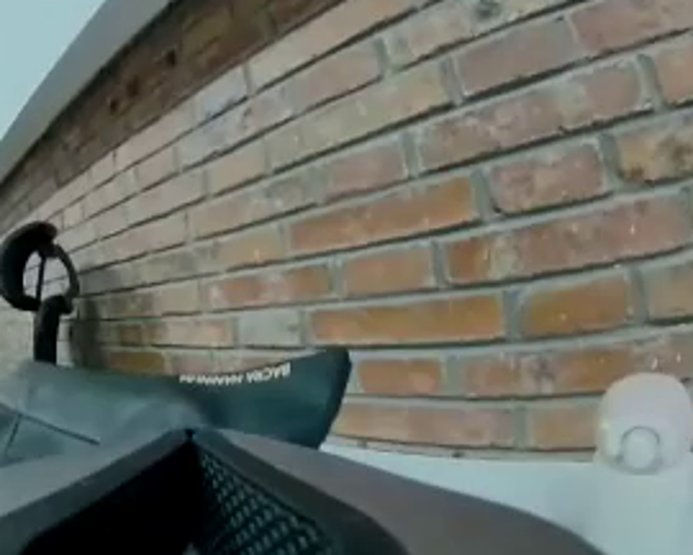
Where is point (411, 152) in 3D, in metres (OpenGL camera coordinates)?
(0.074, 0.130, -0.417)

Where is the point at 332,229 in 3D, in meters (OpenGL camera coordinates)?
(-0.016, 0.057, -0.472)

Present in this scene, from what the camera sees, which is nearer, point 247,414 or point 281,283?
point 247,414

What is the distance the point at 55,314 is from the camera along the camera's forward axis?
1.553ft

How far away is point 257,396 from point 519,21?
406 mm

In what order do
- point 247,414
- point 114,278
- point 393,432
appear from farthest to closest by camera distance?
point 114,278, point 393,432, point 247,414

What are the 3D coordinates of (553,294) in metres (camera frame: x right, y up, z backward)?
(0.199, -0.017, -0.382)

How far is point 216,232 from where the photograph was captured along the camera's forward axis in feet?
1.82

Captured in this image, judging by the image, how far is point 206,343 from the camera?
1.954ft

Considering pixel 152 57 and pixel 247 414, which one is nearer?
pixel 247 414

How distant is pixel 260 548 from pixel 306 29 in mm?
515

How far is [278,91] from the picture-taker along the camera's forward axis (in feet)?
1.54

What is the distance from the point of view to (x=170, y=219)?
59.5 centimetres

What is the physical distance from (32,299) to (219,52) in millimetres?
527

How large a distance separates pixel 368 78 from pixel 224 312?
38.2cm

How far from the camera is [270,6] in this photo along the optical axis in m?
0.45

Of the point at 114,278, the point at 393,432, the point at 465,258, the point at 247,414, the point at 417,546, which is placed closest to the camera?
the point at 417,546

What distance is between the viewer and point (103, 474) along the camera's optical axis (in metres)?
0.07

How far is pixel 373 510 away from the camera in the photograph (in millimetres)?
77

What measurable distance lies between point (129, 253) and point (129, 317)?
0.449ft

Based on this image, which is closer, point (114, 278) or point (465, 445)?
point (465, 445)

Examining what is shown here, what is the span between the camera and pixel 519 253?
0.39 meters

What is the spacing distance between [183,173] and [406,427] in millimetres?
488
